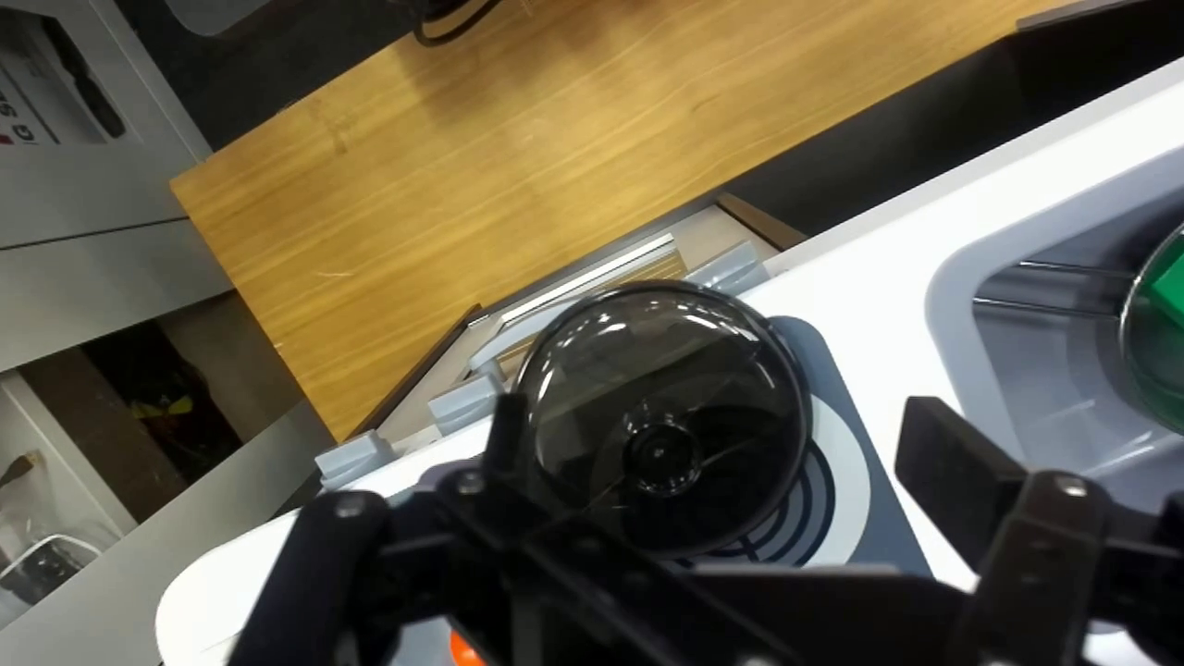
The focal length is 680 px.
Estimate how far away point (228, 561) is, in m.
0.314
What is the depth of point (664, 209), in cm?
76.7
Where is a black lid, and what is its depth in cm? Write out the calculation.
Position in the image: (660, 408)
Endpoints: (528, 354), (796, 473)
Span in pixels = √((796 - 528)² + (473 - 354)²) = 293 px
Physical span ≈ 11.9 cm
Distance = focal length · physical span / span in pixels = 680 · 11.9 / 293 = 27.6 cm
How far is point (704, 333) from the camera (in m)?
0.260
